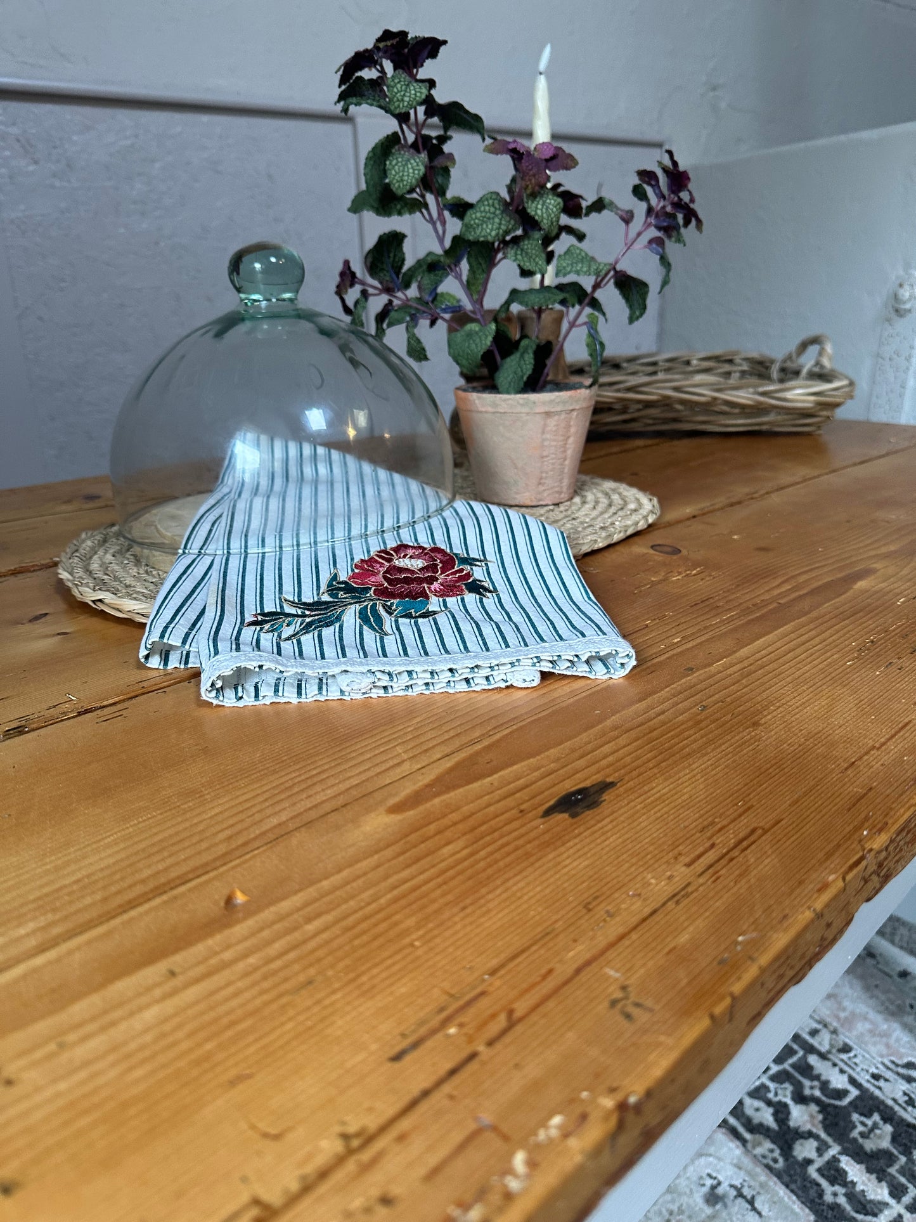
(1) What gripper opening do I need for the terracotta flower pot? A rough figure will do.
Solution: 9 cm.
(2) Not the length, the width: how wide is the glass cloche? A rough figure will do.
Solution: 21 cm.
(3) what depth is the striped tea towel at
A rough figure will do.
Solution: 72 cm.
